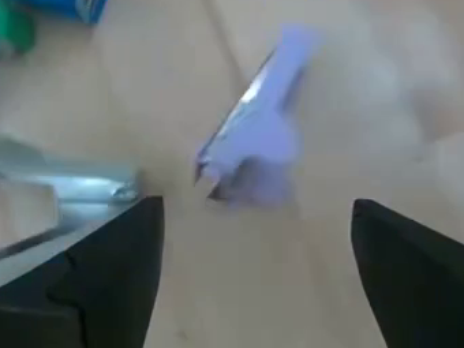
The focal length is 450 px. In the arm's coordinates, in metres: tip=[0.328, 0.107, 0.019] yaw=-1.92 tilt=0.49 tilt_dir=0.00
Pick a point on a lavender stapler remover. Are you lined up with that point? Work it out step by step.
Lavender stapler remover: at (255, 137)
Spot straight below the gripper: (270, 208)
Error right in the picture ≈ -0.001 m
Error up in the picture ≈ 0.019 m
Picture right, in the arm's axes = (cos(yaw), sin(yaw)) = (cos(-1.92), sin(-1.92)) = (-0.342, -0.940)
Picture up, in the arm's axes = (-sin(yaw), cos(yaw)) = (0.940, -0.342)
Move = error right × picture right + error up × picture up = -0.001 × (-0.342, -0.940) + 0.019 × (0.940, -0.342) = (0.018, -0.006) m
Target = tip + move = (0.328, 0.107) + (0.018, -0.006) = (0.346, 0.101) m
Distance to move = √(0.018² + (-0.006)²) = 0.019 m
Lined up (within 0.02 m)? 0.019 < 0.02, so yes
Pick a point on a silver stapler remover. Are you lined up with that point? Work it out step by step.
Silver stapler remover: at (88, 184)
Spot straight below the gripper: (270, 208)
Error right in the picture ≈ -0.054 m
Error up in the picture ≈ 0.008 m
Picture right, in the arm's axes = (cos(yaw), sin(yaw)) = (cos(-1.92), sin(-1.92)) = (-0.342, -0.940)
Picture up, in the arm's axes = (-sin(yaw), cos(yaw)) = (0.940, -0.342)
Move = error right × picture right + error up × picture up = -0.054 × (-0.342, -0.940) + 0.008 × (0.940, -0.342) = (0.026, 0.048) m
Target = tip + move = (0.328, 0.107) + (0.026, 0.048) = (0.354, 0.155) m
Distance to move = √(0.026² + 0.048²) = 0.055 m
Lined up (within 0.02 m)? 0.055 ≥ 0.02, so no
